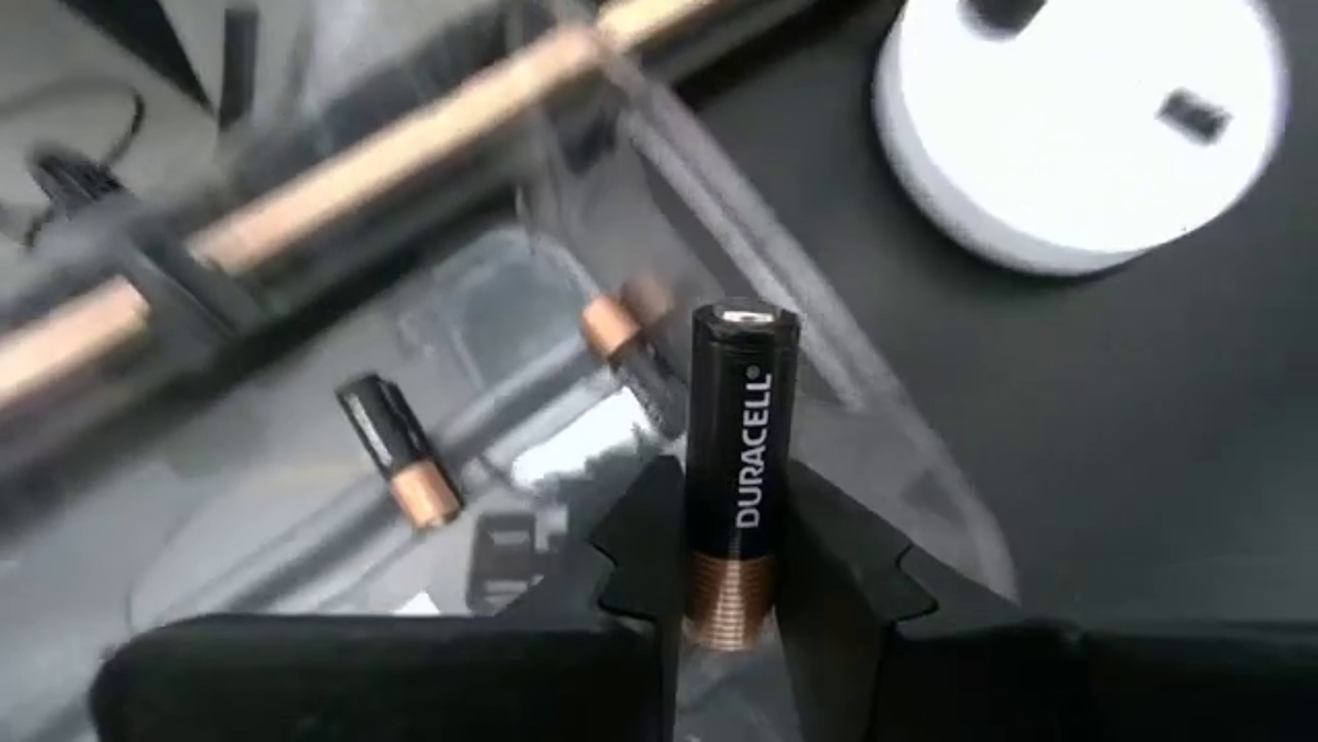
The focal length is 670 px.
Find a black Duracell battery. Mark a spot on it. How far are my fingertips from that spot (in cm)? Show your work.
Where the fingertips would meet: pixel (726, 496), depth ≈ 11.0 cm
Black Duracell battery: pixel (736, 444), depth ≈ 8.8 cm
Forward = object depth - fingertip depth = 8.8 - 11.0 = -2.2 cm
Right of the fingertips ≈ -0.1 cm
Down from the fingertips ≈ -1.1 cm
Straight-line distance = √(forward² + right² + down²) = √((-2.2)² + (-0.1)² + (-1.1)²) = 2.5 cm
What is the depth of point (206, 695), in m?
0.035
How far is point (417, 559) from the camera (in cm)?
21.8
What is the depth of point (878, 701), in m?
0.062
